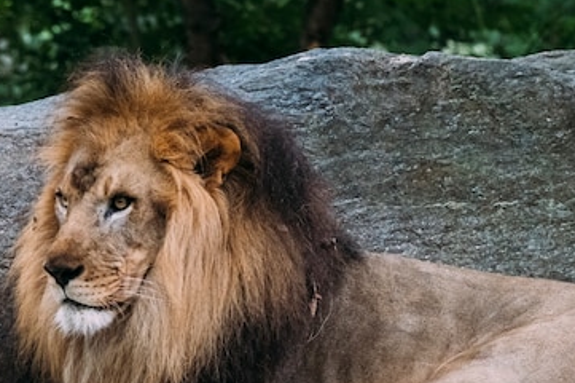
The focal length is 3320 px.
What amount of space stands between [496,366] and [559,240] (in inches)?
116

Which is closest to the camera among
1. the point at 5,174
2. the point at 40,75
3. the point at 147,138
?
the point at 147,138

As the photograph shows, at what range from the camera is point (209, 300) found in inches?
384

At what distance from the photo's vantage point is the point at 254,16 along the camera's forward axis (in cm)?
2055

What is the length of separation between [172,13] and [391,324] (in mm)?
9926

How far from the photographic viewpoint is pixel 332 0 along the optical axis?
19425 mm

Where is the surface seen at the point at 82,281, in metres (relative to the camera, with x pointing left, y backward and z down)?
(0.58, -9.34, 0.25)

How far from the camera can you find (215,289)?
9.79 m

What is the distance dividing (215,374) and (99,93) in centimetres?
96

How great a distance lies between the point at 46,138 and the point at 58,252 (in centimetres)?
161

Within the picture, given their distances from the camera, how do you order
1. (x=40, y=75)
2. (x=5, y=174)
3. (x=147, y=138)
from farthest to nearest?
(x=40, y=75), (x=5, y=174), (x=147, y=138)

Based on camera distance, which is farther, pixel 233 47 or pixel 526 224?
pixel 233 47

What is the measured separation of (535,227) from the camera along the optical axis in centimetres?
1302

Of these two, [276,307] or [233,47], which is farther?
[233,47]

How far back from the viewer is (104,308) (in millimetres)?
9470

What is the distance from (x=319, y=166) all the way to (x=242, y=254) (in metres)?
2.63

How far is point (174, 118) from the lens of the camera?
9.89 metres

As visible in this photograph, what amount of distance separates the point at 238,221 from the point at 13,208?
1.90 metres

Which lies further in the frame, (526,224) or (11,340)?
(526,224)

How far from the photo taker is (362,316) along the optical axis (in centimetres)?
1070

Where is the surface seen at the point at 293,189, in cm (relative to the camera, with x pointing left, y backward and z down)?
(-2, -1019, -1)

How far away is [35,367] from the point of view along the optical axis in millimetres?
10123

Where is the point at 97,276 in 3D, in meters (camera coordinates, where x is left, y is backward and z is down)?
(0.54, -9.40, 0.24)
